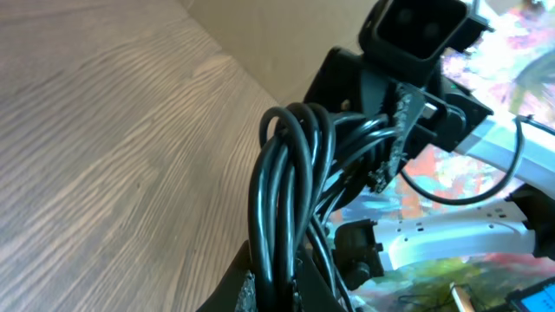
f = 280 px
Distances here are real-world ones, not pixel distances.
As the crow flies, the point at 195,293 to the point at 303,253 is 339 mm.
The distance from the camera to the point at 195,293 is 364 mm.
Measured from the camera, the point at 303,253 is 81 mm away.
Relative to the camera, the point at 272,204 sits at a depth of 77 mm.
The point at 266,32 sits 794 mm from the camera.
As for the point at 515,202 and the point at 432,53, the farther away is the point at 515,202.
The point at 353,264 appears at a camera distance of 421 mm.
